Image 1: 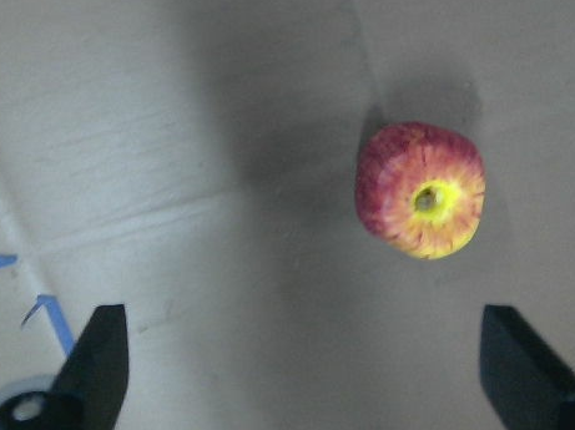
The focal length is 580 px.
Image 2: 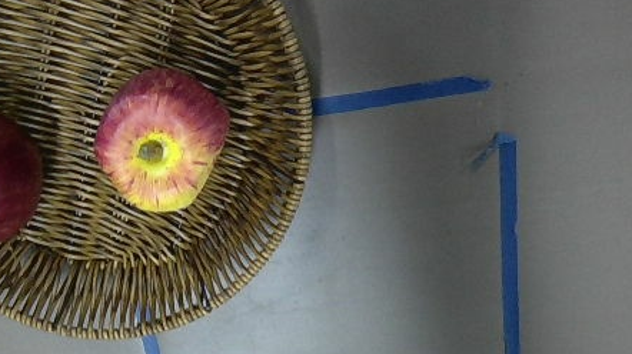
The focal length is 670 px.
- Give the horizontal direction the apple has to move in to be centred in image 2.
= right
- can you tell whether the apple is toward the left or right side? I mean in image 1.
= right
